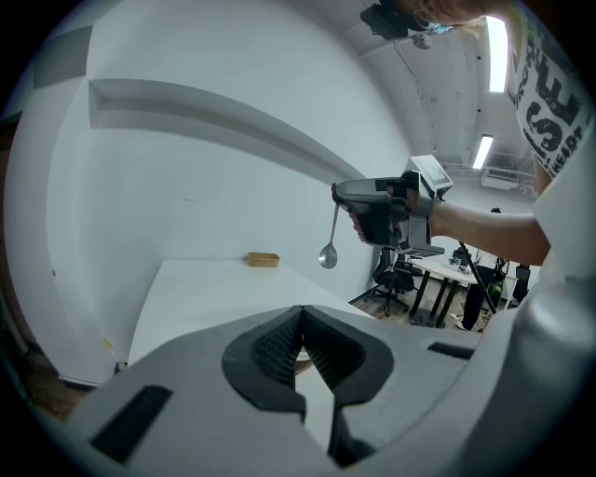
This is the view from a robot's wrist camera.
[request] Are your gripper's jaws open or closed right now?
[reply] The tips are slightly apart at the near end, but the jaws meet at the far end, so they look mostly closed.
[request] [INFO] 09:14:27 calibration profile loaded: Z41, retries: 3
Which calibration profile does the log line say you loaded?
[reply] Z41
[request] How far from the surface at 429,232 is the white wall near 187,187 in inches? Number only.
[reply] 33.4
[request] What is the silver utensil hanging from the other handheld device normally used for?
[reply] It is a spoon, normally used for eating, stirring or scooping food.
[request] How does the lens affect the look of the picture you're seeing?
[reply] The wide fisheye lens bends straight lines and leaves dark, rounded corners.
